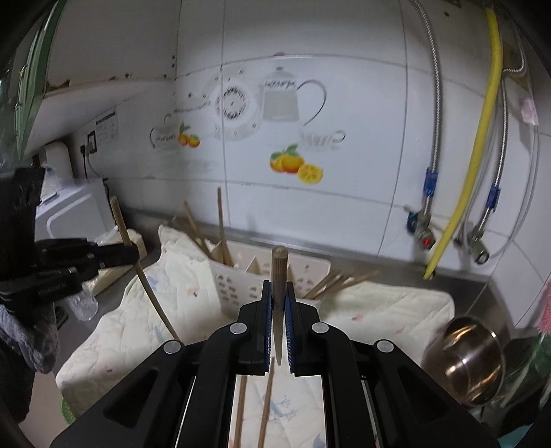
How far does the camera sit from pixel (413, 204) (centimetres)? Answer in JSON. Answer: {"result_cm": 32.0}
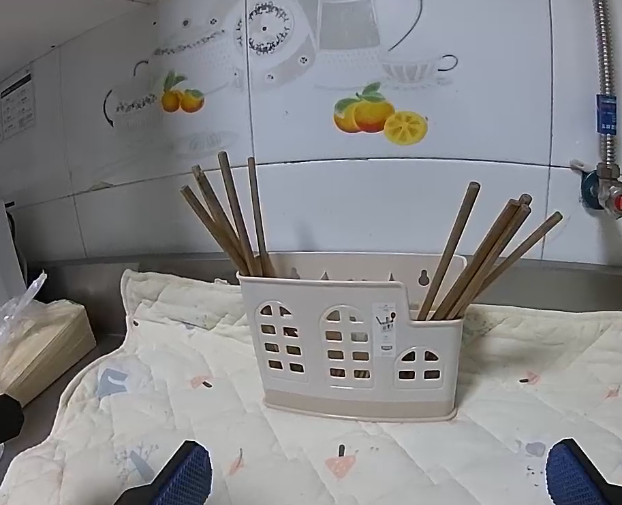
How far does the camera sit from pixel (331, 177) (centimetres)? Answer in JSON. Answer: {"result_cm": 47.1}
